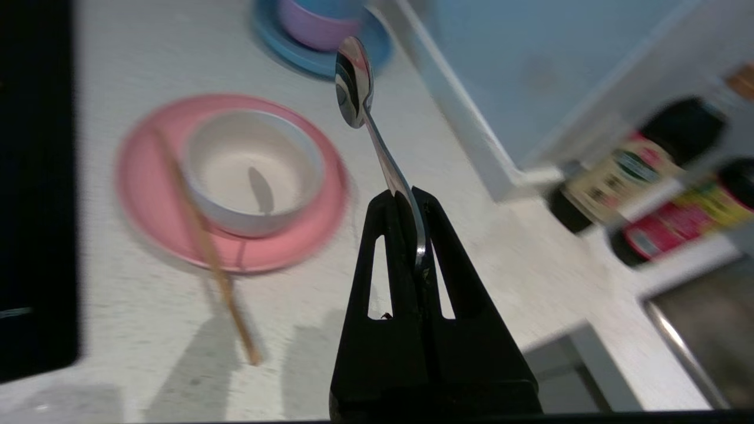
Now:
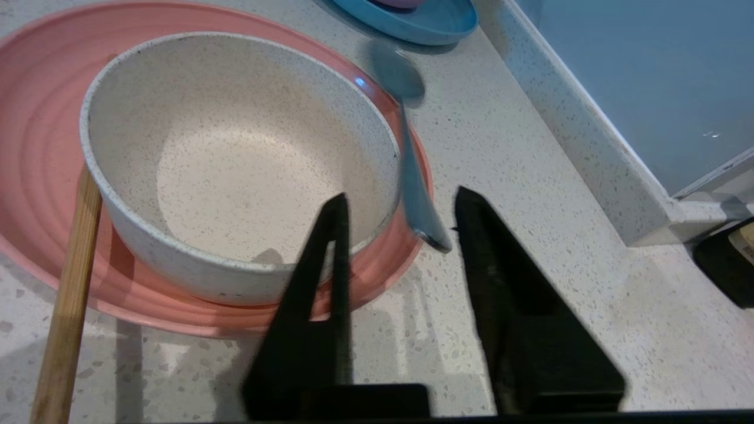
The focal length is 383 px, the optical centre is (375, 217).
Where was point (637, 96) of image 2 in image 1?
[495, 102]
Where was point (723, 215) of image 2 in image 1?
[559, 176]
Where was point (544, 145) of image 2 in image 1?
[442, 138]
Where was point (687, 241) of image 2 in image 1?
[544, 195]
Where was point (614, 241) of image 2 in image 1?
[485, 200]
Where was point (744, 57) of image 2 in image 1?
[542, 81]
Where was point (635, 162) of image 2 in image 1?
[496, 147]
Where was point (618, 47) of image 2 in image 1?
[484, 67]
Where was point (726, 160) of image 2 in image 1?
[539, 145]
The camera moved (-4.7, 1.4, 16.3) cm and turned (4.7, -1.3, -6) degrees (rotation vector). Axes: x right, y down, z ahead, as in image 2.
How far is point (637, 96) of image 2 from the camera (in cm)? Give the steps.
In image 1: (495, 102)
Lens distortion: small
With the camera's turn undone = (495, 102) rotated by (-4.7, 1.3, 6) degrees = (512, 148)
Disparity in x = 512 - 637 = -125 px
Pixels from centre = 512 - 375 = 137 px
Depth = (focal length * move right - pixels from centre * move ahead) / disparity = (383 * (-4.7) - 137 * 16.3) / (-125) = (-1800.1 - 2233.1) / (-125) = -4033.2 / (-125) = 32.3 cm
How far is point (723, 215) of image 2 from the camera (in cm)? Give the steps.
In image 1: (559, 176)
Lens distortion: small
With the camera's turn undone = (559, 176) rotated by (-4.7, 1.3, 6) degrees = (571, 227)
Disparity in x = 571 - 723 = -152 px
Pixels from centre = 571 - 375 = 196 px
Depth = (focal length * move right - pixels from centre * move ahead) / disparity = (383 * (-4.7) - 196 * 16.3) / (-152) = (-1800.1 - 3194.8) / (-152) = -4994.9 / (-152) = 32.9 cm
